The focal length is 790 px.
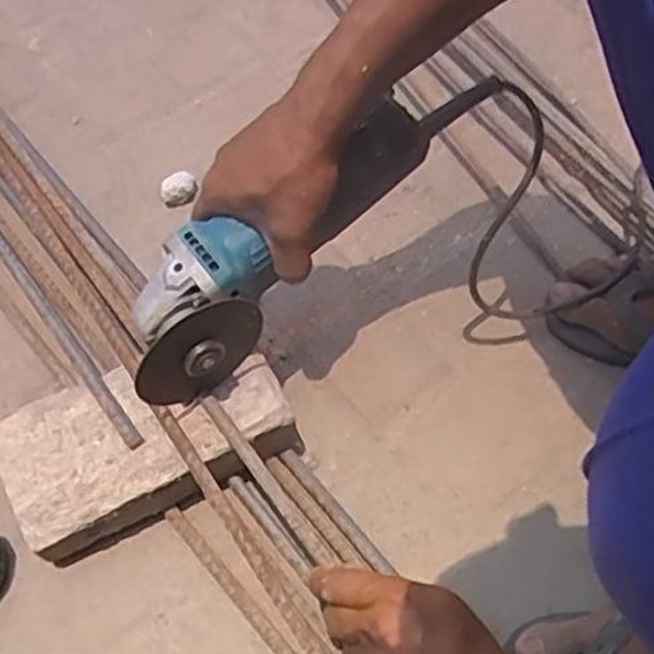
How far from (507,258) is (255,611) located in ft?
1.25

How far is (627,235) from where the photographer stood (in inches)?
30.22

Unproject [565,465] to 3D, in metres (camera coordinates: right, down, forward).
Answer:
(0.189, 0.110, 0.620)

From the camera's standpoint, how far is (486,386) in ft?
2.16

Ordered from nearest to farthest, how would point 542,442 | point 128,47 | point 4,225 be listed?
point 542,442 < point 4,225 < point 128,47

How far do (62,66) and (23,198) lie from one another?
26.7cm

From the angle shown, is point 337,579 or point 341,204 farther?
point 341,204

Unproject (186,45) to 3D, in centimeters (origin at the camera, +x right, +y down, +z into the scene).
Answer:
(-15.6, -31.3, 89.2)

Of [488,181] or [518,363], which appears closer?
[518,363]

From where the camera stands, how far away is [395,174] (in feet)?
1.85

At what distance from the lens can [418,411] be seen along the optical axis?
644 millimetres

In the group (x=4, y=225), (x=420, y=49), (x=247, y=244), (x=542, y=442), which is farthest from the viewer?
(x=4, y=225)

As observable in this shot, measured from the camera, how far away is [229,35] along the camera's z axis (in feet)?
2.96

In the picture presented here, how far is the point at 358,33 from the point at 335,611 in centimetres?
34.6

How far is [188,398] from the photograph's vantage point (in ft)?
1.85

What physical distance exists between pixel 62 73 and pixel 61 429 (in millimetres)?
470

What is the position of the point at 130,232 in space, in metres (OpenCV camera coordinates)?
(-0.186, -0.089, 0.749)

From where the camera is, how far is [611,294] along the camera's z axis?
652mm

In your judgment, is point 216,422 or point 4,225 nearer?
point 216,422

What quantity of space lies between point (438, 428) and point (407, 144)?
228mm

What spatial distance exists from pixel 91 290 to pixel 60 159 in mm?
236

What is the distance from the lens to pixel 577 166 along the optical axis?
0.77 m

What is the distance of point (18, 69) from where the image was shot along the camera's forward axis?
0.87 metres
